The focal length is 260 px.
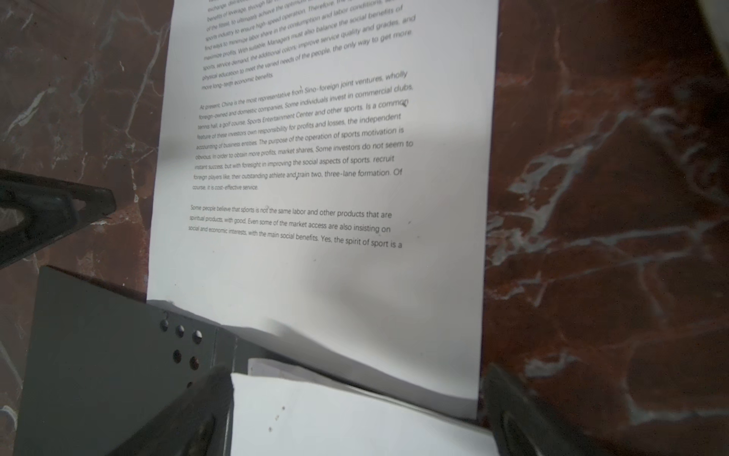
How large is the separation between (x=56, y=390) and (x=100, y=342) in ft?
0.258

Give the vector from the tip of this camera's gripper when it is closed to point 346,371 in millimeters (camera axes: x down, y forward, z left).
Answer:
(12, 28, 3)

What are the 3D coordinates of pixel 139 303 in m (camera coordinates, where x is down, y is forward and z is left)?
(0.048, 0.181, 0.152)

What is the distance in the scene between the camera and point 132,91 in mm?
208

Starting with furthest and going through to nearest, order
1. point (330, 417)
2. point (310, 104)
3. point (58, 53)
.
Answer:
point (58, 53), point (310, 104), point (330, 417)

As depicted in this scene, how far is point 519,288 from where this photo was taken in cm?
10.0

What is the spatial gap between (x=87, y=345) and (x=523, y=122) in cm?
32.3

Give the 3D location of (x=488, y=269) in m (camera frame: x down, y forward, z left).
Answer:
(0.015, 0.104, -0.054)

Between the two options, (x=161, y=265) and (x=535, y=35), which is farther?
(x=161, y=265)

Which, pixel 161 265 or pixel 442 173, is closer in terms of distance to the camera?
pixel 442 173

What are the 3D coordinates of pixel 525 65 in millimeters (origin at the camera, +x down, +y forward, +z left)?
(-62, 103, -69)

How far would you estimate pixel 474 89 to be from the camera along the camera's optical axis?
10.9cm

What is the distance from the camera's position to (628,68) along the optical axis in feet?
0.299

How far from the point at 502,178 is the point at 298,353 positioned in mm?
122

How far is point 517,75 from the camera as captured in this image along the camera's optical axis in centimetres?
10.4

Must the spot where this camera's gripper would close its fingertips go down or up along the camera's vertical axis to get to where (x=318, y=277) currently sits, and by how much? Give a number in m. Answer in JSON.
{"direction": "up", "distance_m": 0.028}

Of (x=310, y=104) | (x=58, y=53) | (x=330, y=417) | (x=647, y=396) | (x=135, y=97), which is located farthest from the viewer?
(x=58, y=53)

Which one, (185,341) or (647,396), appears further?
(185,341)

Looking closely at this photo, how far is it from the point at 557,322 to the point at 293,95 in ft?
0.521

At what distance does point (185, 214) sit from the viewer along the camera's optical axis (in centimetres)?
17.2

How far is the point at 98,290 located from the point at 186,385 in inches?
4.51

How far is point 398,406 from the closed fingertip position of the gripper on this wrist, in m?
0.028

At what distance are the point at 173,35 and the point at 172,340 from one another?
20.4cm

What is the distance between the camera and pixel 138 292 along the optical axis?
0.616ft

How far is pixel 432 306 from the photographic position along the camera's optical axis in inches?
4.34

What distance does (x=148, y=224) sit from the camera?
189mm

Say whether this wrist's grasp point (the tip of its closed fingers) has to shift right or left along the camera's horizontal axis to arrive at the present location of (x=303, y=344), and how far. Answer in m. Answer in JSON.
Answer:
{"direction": "left", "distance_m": 0.025}
